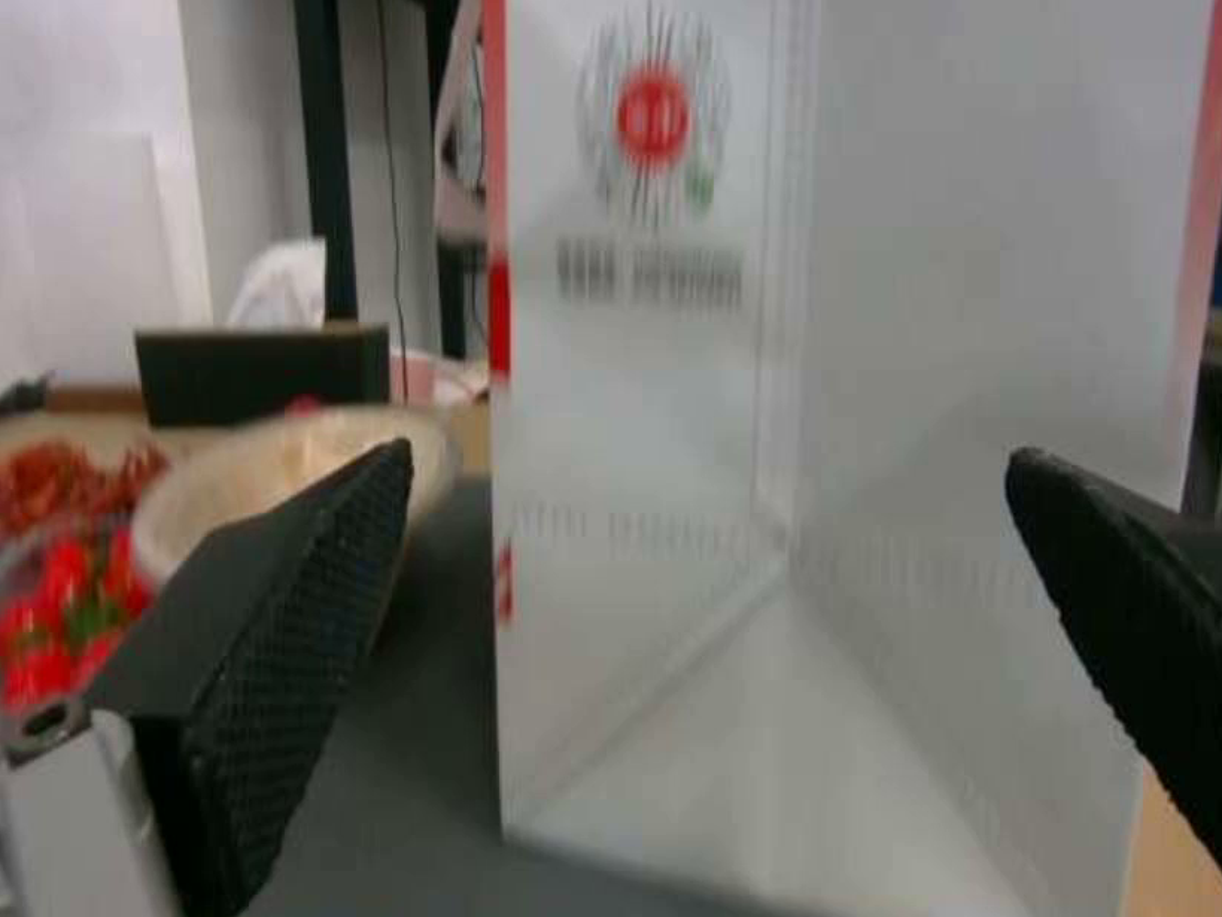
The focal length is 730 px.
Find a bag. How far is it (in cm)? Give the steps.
Position in the image: (859, 166)
Edges: (494, 407), (1191, 407)
Apparent size = 1191 - 494 = 697 px
Physical size: about 19.1 cm
Distance = focal length * physical size / apparent size = 730 * 19.1 / 697 = 20.0 cm
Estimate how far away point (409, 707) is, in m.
0.34
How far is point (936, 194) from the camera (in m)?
0.19
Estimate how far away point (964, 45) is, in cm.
18.1
